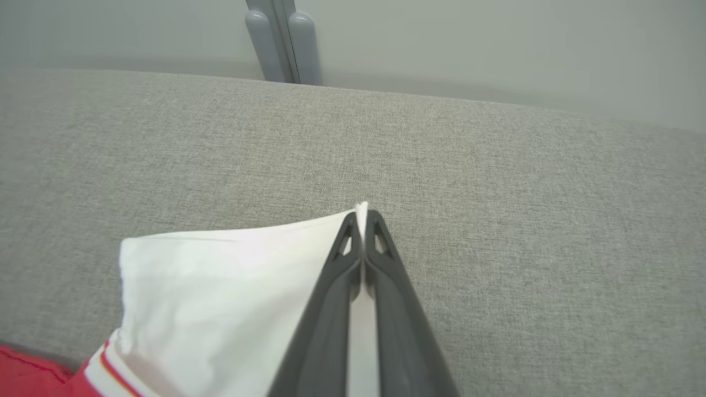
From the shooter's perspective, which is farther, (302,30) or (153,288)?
(302,30)

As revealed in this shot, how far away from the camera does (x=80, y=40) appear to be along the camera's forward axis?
1.549 ft

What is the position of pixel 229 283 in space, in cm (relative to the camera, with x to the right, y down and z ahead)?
(-5.9, 4.1, 12.9)

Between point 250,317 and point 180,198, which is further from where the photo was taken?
point 180,198

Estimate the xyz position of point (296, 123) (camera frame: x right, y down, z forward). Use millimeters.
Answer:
(-38, -50, 183)

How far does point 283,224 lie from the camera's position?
0.147 metres

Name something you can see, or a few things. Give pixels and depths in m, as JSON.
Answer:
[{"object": "white sleeve", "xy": [220, 287], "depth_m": 0.128}]

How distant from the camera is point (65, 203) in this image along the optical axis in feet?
0.486

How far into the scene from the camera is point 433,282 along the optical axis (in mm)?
139

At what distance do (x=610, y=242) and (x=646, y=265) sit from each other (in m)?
0.023

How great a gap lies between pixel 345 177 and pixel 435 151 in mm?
61

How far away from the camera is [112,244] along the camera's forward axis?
139 millimetres

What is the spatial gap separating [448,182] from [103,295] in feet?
0.631

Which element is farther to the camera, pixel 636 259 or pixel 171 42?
pixel 171 42

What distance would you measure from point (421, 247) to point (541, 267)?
66 mm

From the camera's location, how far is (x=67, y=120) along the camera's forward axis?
0.586 ft

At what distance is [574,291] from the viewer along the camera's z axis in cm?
14.1

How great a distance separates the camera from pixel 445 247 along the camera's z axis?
0.147 meters
